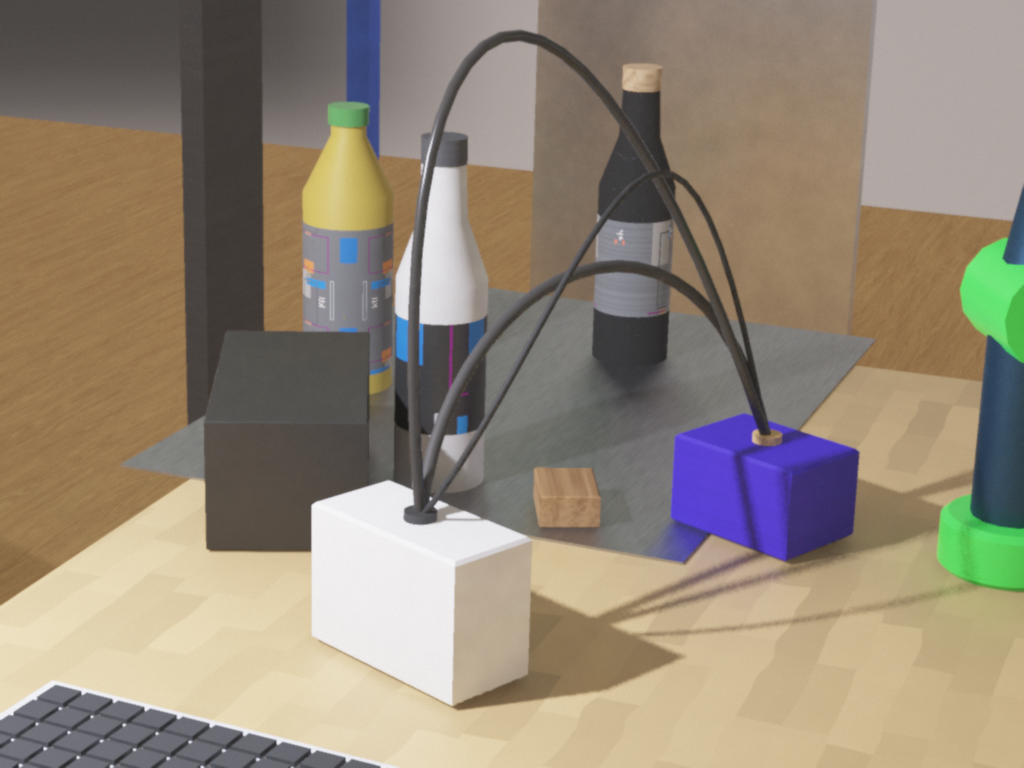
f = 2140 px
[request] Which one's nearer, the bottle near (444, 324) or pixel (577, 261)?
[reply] pixel (577, 261)
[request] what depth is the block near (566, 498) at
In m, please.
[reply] 1.35m
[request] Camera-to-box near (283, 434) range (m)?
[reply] 1.28m
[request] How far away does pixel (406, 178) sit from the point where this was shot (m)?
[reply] 6.13m
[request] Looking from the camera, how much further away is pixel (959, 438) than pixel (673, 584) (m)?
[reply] 0.27m
